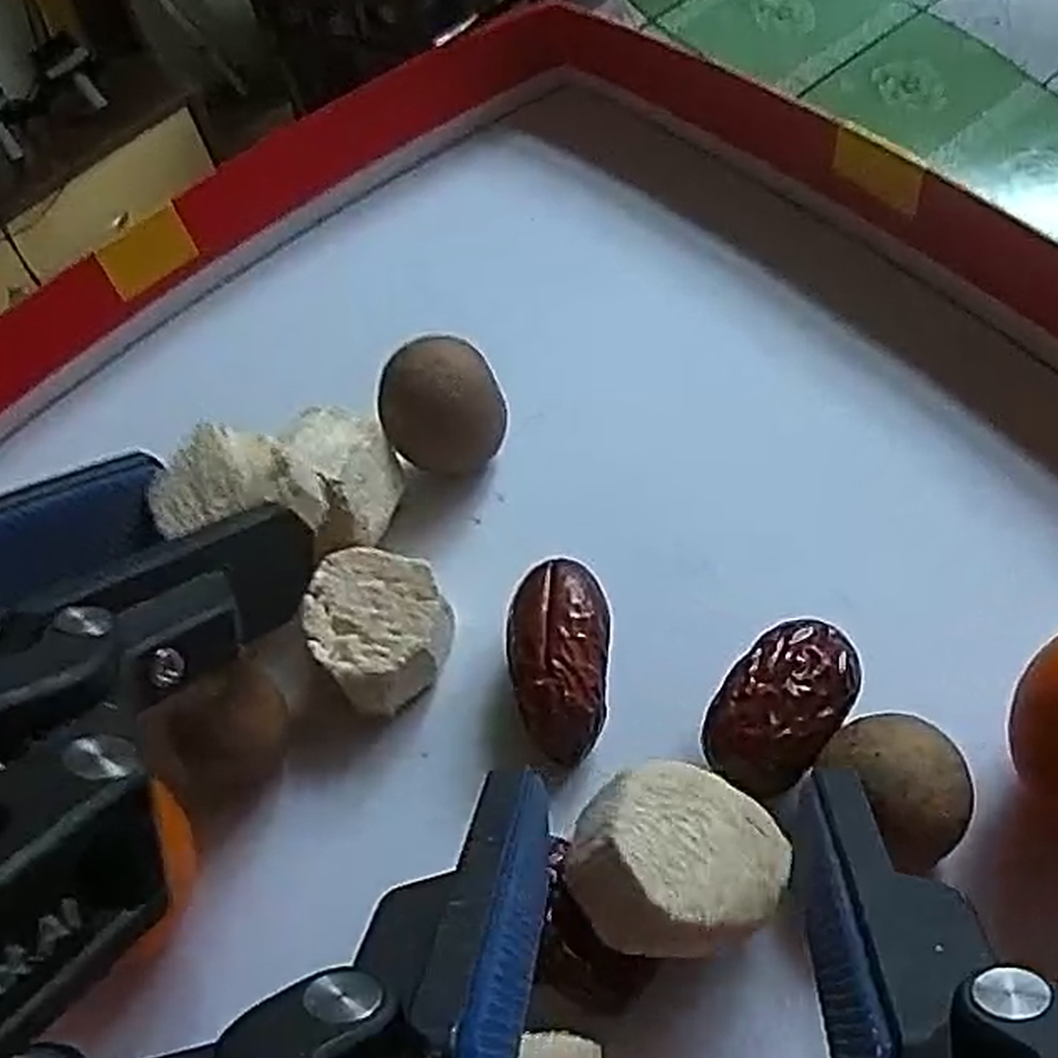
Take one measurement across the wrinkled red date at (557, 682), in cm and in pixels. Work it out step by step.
True span: about 3.2 cm
Edges: (557, 557), (557, 762)
Span in the image = 762 - 557 = 205 px
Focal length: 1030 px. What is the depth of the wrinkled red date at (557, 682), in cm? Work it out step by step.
Distance = focal length * true span / span in the image = 1030 * 3.2 / 205 = 16.1 cm
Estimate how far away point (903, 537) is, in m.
0.18
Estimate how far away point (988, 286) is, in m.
0.20
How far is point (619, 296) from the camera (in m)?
0.23
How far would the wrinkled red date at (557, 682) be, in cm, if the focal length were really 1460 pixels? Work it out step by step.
Distance = focal length * true span / span in the image = 1460 * 3.2 / 205 = 22.8 cm
